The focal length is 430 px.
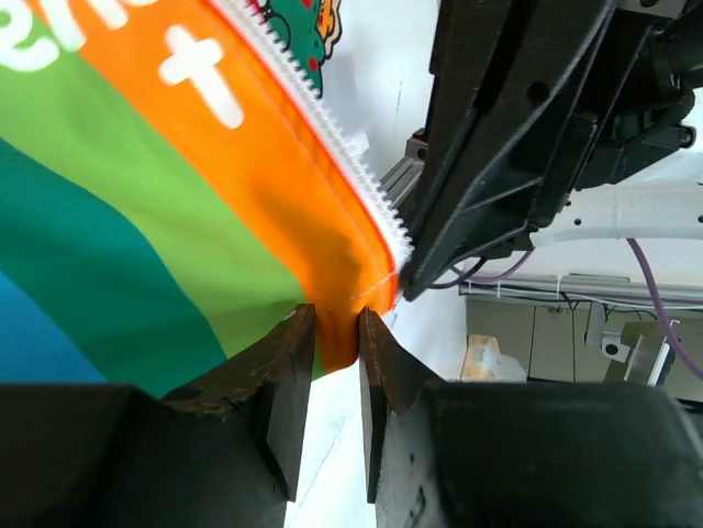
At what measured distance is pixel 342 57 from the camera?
0.362 metres

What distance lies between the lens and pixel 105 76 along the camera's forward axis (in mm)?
114

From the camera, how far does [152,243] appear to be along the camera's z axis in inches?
5.11

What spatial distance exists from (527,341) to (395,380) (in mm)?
4042

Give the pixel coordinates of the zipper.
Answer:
(331, 128)

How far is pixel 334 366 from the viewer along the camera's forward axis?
152 mm

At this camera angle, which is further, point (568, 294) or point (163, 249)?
point (568, 294)

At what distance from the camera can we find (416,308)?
0.618 meters

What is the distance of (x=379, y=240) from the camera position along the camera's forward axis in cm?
13.9

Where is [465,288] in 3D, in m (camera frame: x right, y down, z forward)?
(0.232, 0.042, 0.880)

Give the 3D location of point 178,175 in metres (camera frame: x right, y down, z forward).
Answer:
(-0.051, -0.027, 0.127)

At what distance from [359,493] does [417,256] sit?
0.388m

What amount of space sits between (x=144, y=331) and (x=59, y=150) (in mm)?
58

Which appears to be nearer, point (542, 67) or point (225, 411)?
point (225, 411)

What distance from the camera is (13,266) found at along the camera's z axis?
113 mm

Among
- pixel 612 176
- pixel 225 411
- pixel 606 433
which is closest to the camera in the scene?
pixel 606 433

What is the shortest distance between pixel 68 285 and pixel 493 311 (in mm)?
4184

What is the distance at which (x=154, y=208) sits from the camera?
0.128 m
